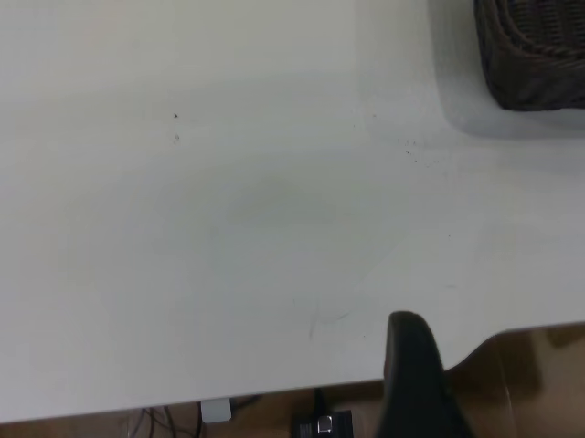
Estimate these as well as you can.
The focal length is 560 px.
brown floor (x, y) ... 538,383
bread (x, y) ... no bread in view
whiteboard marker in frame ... no
